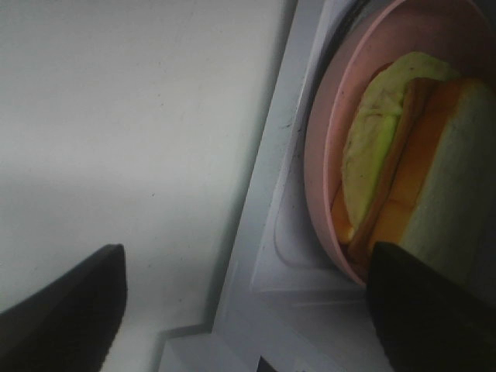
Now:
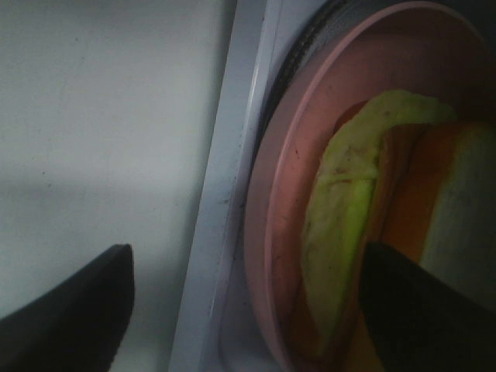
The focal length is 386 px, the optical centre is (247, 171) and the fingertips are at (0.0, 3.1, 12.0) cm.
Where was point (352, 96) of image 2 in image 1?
[385, 55]
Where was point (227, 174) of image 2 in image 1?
[289, 106]
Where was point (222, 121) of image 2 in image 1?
[286, 68]
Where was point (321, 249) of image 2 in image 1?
[356, 162]
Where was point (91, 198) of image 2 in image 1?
[186, 120]
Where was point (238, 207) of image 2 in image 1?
[297, 131]
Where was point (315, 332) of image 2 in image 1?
[348, 222]
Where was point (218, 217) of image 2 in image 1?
[279, 138]
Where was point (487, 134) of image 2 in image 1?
[484, 88]
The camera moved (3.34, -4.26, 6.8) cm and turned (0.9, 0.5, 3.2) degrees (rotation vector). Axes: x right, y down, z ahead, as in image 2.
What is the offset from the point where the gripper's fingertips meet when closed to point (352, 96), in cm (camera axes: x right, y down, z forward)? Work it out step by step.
In image 1: (385, 55)
Lens distortion: small
Corrected for the turn = (385, 55) rotated by (-0.9, -0.5, -3.2) degrees = (374, 55)
Shift in y = 55 - 96 = -41 px
Pixels from centre = 55 - 171 = -116 px
Depth = (focal length × move down - pixels from centre × move ahead) / shift = (386 × (-4.26) - (-116) × 6.8) / (-41) = (-1644.36 - (-788.8)) / (-41) = -855.56 / (-41) = 20.9 cm
Right of the camera = (x - centre x) × depth / focal length = (352 - 247) × 20.9 / 386 = 5.7 cm
Down from the camera = (y - centre y) × depth / focal length = (96 - 171) × 20.9 / 386 = -4.1 cm
Offset = (right, down, depth) - fingertips = (5.7, -4.1, 20.9) - (0.0, 3.1, 12.0) = (5.7, -7.2, 8.9) cm
Would closing now pinch that exact spot? no
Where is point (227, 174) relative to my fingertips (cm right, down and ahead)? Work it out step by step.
In image 1: (289, 106)
Lens distortion: small
Corrected for the turn = (289, 106) rotated by (-0.9, -0.5, -3.2) degrees = (282, 110)
Shift in y = 110 - 174 = -64 px
Pixels from centre = 110 - 171 = -61 px
Depth = (focal length × move down - pixels from centre × move ahead) / shift = (386 × (-4.26) - (-61) × 6.8) / (-64) = (-1644.36 - (-414.8)) / (-64) = -1229.56 / (-64) = 19.2 cm
Right of the camera = (x - centre x) × depth / focal length = (227 - 247) × 19.2 / 386 = -1.0 cm
Down from the camera = (y - centre y) × depth / focal length = (174 - 171) × 19.2 / 386 = 0.1 cm
Offset = (right, down, depth) - fingertips = (-1.0, 0.1, 19.2) - (0.0, 3.1, 12.0) = (-1.0, -3.0, 7.2) cm
Would closing now pinch that exact spot? no
